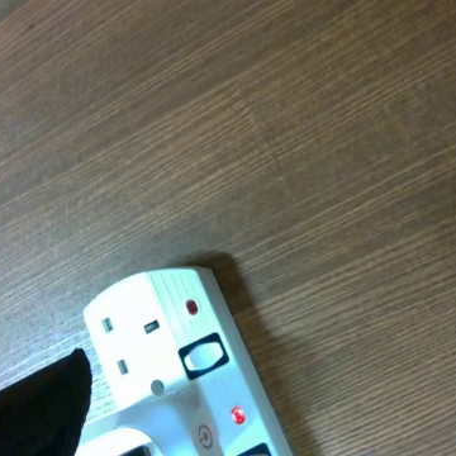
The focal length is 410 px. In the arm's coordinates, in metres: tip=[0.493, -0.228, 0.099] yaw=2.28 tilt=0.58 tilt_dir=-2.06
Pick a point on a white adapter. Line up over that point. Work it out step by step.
White adapter: pixel (193, 403)
Going straight down, the gripper lands at: (341, 321)
Offset right in the image ~ -0.059 m
Offset up in the image ~ -0.031 m
Image right, in the arm's axes = (cos(yaw), sin(yaw)) = (cos(2.28), sin(2.28)) = (-0.651, 0.759)
Image up, in the arm's axes = (-sin(yaw), cos(yaw)) = (-0.759, -0.651)
Move = offset right * image right + offset up * image up = -0.059 * (-0.651, 0.759) + (-0.031) * (-0.759, -0.651) = (0.062, -0.025) m
Target = tip + move = (0.493, -0.228) + (0.062, -0.025) = (0.555, -0.253) m
Length of the move = sqrt(0.062**2 + (-0.025)**2) = 0.067 m
Lined up to begin with (within 0.02 m)? 0.067 >= 0.02, so no
